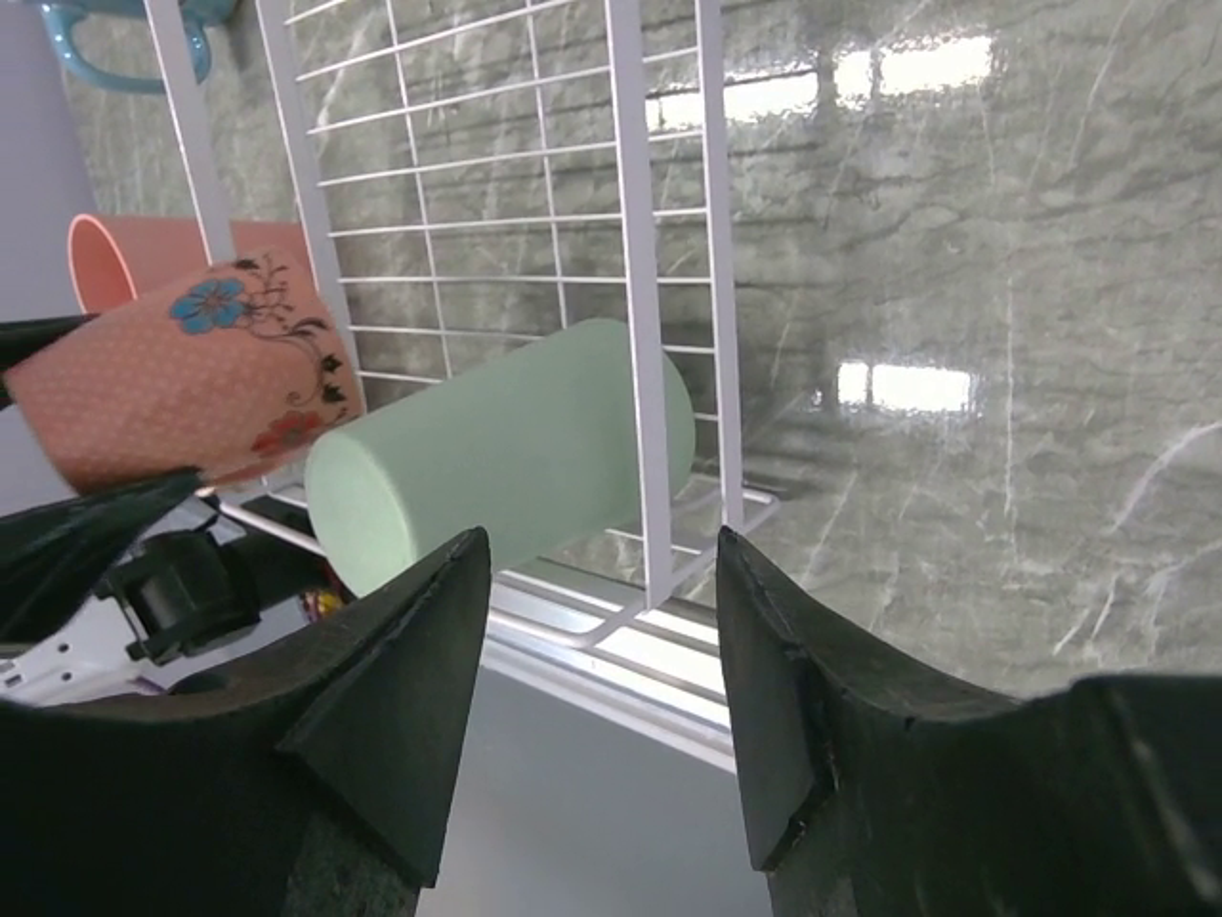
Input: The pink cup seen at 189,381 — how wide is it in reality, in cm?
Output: 7.3 centimeters
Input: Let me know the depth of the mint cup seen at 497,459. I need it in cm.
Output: 24.0 centimeters
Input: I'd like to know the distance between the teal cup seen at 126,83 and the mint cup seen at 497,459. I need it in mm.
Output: 400 millimeters
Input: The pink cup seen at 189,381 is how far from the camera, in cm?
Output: 26.1 centimeters
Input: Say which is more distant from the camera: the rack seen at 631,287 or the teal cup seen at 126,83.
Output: the teal cup
